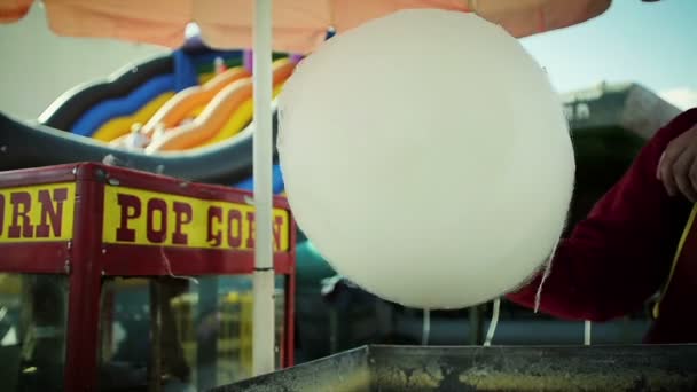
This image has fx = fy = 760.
Question: Who's closer to the camera, pixel [81, 219] or the white cotton candy at [427, 157]?
a) pixel [81, 219] b) the white cotton candy at [427, 157]
Answer: b

Question: Who's closer to the camera, pixel [479, 225] or the yellow sign at [185, 220]?
a) the yellow sign at [185, 220] b) pixel [479, 225]
Answer: b

Question: What's the depth to pixel [70, 235]?
a) 15.8 feet b) 4.5 feet c) 8.4 feet
Answer: b

Question: Q: distance between the yellow sign at [185, 220] and the white cotton candy at [427, 157]?
a) 2.3 feet b) 4.2 feet
Answer: a

Question: Measure how far pixel [126, 232] and pixel [70, 235] are from each other.
Answer: 0.3 feet

Question: What is the depth value of pixel [126, 232]?
a) 9.0 feet b) 4.7 feet
Answer: b

Question: How far are pixel [81, 219] and pixel [479, 225] from each other?
a) 1.2 feet b) 2.4 feet c) 0.6 feet d) 0.3 feet
Answer: b

